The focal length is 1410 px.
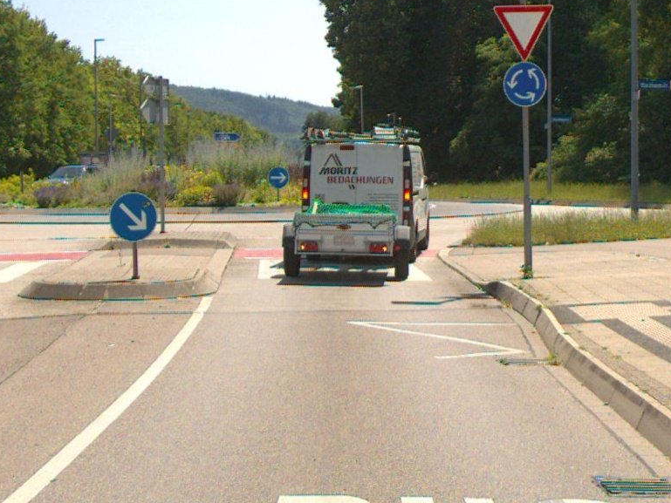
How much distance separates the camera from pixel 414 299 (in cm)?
1757

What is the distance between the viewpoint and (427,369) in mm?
11755

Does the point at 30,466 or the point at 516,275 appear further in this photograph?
the point at 516,275

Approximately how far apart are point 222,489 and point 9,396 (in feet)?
10.9

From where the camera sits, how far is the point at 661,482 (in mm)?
7361

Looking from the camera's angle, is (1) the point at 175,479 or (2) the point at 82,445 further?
(2) the point at 82,445

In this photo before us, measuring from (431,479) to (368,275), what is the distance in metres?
13.4

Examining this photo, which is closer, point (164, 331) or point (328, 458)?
point (328, 458)

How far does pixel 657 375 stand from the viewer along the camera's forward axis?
1001 centimetres

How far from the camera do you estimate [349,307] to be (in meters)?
16.7

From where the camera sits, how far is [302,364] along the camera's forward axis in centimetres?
1175

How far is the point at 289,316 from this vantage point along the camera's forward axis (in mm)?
15463

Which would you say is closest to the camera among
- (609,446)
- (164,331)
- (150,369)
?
(609,446)

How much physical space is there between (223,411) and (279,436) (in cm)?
96

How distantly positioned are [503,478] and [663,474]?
3.02 ft

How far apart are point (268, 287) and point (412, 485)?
38.4 feet

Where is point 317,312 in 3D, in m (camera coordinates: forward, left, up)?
(15.89, 0.20, -0.65)

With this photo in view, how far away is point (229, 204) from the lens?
3842 centimetres

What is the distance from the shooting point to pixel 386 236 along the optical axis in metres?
19.2

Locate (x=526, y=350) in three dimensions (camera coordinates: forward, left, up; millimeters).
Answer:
(13093, -1774, -869)

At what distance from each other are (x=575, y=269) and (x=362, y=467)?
13.2 m

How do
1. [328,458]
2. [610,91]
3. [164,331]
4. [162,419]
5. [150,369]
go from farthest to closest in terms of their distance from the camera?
[610,91] → [164,331] → [150,369] → [162,419] → [328,458]

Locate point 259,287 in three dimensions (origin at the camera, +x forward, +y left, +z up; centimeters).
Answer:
(1880, 101, -45)
